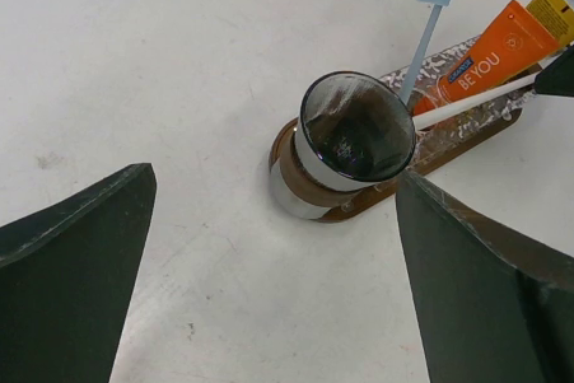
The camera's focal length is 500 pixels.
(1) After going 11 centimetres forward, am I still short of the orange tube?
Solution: yes
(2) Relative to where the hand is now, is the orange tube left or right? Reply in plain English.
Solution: right
